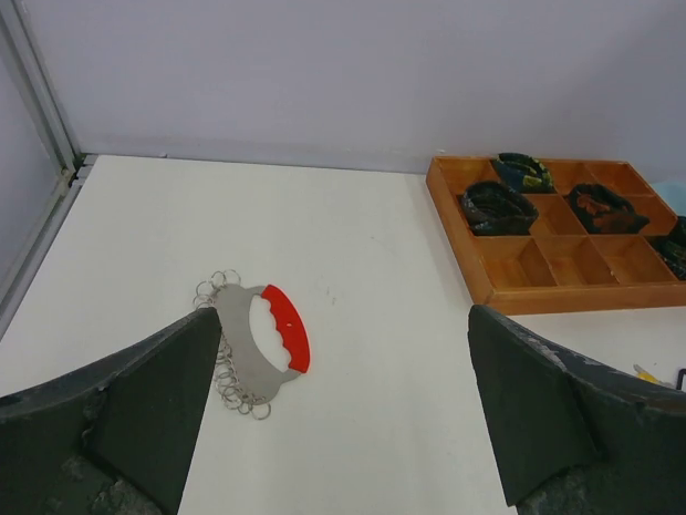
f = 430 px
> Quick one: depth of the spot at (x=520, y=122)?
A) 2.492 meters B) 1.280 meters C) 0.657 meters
C
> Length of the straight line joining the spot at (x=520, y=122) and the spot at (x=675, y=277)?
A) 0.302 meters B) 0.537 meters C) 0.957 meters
A
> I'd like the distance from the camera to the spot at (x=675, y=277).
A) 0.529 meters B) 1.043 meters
A
